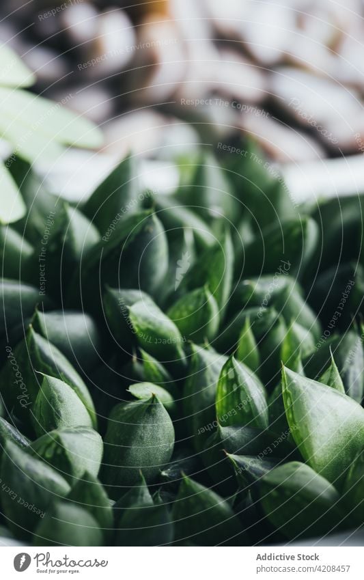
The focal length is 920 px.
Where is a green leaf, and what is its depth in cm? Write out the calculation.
Location: (201, 393)
Opposite edges: (196, 449), (205, 348)
Span in pixels = √((205 - 196)² + (449 - 348)²) = 101 px
Physical span ≈ 2.3 cm
Distance = focal length × physical span / span in pixels = 920 × 2.3 / 101 = 21.0 cm
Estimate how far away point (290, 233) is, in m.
0.26
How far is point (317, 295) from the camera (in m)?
0.26
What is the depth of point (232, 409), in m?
0.20
